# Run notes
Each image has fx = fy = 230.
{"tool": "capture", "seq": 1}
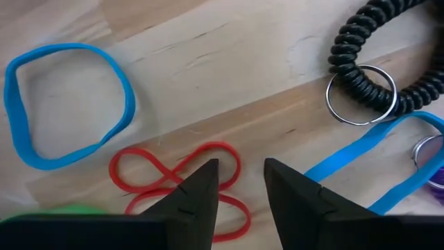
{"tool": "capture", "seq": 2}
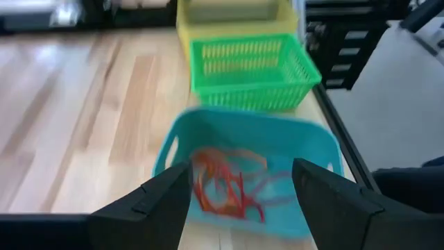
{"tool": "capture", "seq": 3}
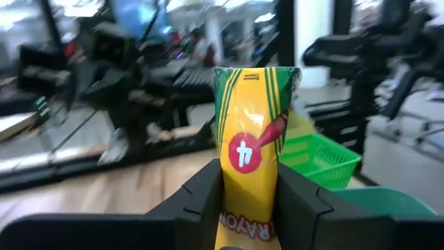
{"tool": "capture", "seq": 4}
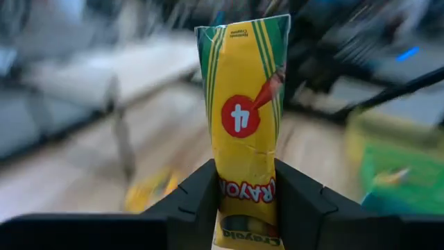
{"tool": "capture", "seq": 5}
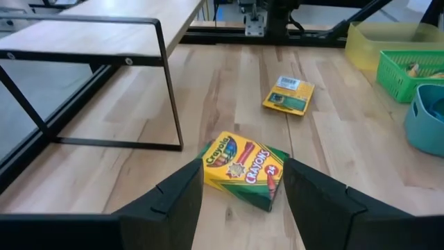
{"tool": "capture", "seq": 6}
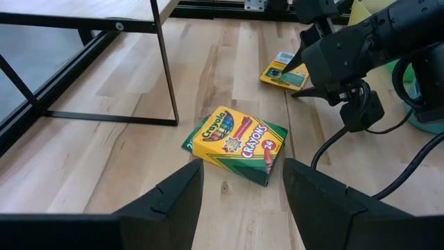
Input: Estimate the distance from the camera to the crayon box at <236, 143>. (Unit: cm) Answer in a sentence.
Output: The camera is 26 cm from the crayon box at <236, 143>.
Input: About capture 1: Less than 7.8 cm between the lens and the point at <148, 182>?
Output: no
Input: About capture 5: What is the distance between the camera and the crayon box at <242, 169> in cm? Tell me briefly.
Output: Roughly 27 cm.
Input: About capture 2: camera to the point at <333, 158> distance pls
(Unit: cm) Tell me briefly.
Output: Roughly 20 cm.
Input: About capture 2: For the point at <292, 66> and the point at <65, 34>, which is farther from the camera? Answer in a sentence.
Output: The point at <65, 34> lies farther out.
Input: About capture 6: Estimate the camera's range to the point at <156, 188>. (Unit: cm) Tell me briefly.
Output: About 7 cm from the camera.
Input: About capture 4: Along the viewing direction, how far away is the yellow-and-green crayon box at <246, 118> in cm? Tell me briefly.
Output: About 8 cm.
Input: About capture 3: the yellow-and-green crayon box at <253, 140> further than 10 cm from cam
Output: no
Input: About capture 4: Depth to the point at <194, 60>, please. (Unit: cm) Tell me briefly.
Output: Approximately 49 cm.
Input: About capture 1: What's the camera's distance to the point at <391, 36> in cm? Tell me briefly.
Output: Looks like 8 cm.
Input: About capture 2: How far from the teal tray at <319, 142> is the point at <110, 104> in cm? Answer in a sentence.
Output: My estimate is 28 cm.
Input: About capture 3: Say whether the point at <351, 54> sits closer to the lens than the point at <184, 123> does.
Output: yes
